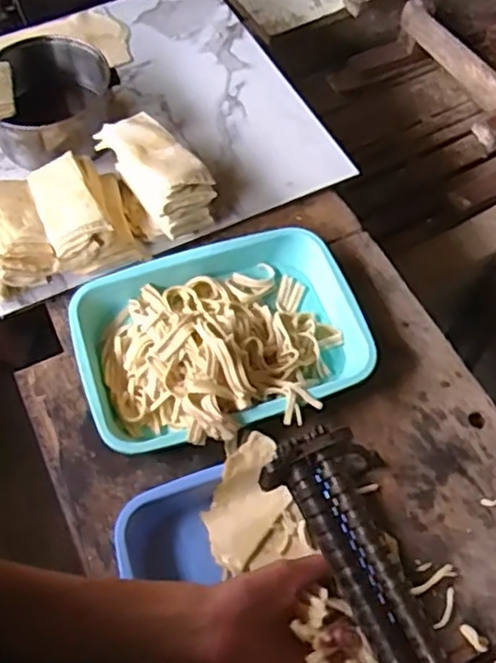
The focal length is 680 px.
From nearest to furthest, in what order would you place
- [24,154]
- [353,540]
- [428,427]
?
[353,540]
[428,427]
[24,154]

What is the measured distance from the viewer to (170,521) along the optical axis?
0.672 m

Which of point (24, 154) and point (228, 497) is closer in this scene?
point (228, 497)

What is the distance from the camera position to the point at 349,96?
150.0cm

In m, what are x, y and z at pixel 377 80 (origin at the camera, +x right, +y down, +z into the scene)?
(0.279, -0.544, 1.501)

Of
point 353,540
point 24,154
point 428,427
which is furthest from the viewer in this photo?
point 24,154

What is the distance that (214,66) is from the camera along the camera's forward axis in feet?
3.230

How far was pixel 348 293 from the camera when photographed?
0.781 meters

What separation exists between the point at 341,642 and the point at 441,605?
0.714ft

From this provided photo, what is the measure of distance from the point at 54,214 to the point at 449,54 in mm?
978

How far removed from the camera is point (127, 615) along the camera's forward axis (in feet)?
1.474

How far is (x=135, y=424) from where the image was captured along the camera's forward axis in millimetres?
716

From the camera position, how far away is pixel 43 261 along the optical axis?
75.5 centimetres

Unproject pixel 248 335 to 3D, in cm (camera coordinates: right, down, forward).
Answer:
(-0.1, 0.6, 73.4)

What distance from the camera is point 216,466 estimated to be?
665mm

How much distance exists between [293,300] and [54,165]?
12.81 inches

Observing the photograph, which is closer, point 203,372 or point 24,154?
point 203,372

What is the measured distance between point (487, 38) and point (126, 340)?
1.286 metres

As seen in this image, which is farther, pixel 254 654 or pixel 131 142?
pixel 131 142

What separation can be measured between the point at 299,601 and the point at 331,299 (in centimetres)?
38.6

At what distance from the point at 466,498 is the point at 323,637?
0.297 metres

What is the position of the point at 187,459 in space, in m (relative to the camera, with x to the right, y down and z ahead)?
(-0.063, 0.133, 0.695)

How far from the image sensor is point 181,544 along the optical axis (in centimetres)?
66.5
